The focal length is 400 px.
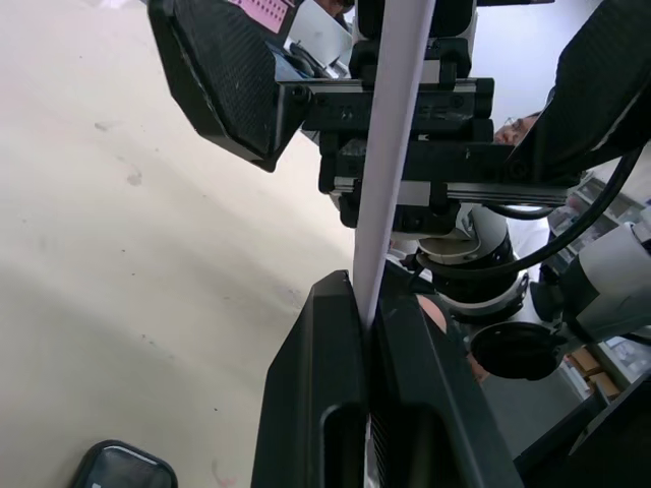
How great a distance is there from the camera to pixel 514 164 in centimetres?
10.8

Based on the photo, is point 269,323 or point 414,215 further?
point 269,323

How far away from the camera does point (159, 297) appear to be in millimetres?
192

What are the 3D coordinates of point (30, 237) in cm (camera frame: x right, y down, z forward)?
(-12.5, -0.2, 16.8)

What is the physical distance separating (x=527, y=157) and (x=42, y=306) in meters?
0.176

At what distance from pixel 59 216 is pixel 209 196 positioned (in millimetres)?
104

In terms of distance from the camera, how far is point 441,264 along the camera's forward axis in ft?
0.883

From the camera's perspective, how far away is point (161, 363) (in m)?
0.168

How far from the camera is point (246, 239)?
274mm

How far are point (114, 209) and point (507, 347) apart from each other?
0.289 m

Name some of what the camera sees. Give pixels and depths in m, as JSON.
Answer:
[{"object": "strap", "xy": [392, 154], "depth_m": 0.061}]

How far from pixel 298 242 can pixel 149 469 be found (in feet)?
0.657

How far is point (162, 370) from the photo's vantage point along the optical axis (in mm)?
166

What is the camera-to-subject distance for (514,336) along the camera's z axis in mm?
301

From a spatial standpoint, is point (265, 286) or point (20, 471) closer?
point (20, 471)

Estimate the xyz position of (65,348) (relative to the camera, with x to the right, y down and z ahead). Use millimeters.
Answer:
(-96, 39, 147)

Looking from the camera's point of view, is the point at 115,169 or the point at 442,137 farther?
the point at 115,169

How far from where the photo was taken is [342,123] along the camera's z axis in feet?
0.396
